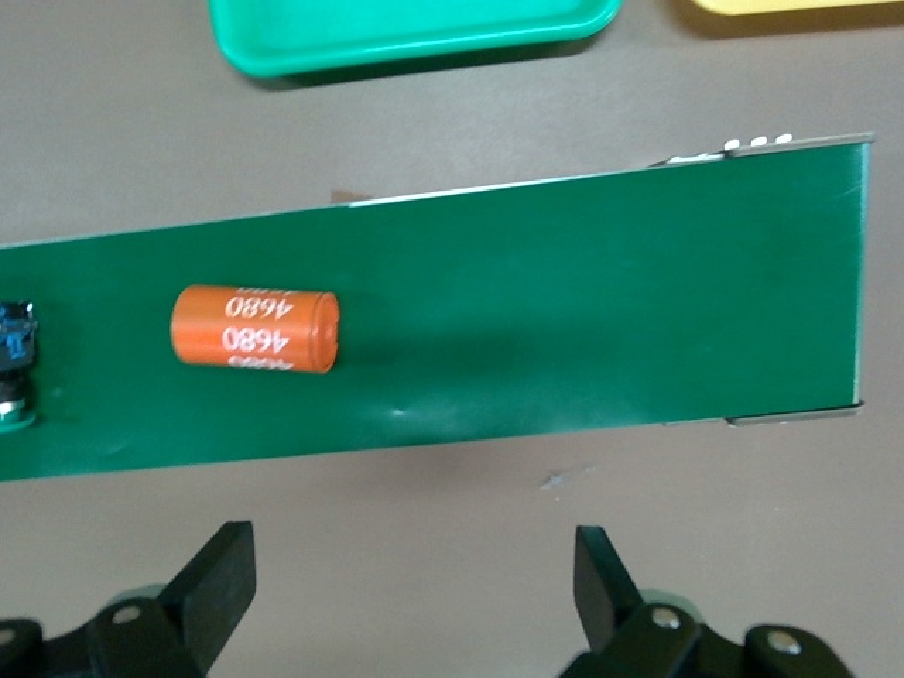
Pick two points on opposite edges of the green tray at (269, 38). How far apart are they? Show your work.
Real size: about 22.2 cm
Edges: (216, 38), (575, 38)
Size in pixels = 575 - 216 = 359 px
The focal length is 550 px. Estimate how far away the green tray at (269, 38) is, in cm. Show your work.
Depth = focal length * real size / size in pixels = 550 * 22.2 / 359 = 34.0 cm
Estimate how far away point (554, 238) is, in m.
0.309
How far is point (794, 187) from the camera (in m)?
0.301
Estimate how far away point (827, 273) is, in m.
0.311
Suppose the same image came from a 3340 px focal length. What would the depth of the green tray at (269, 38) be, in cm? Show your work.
Depth = focal length * real size / size in pixels = 3340 * 22.2 / 359 = 206.5 cm
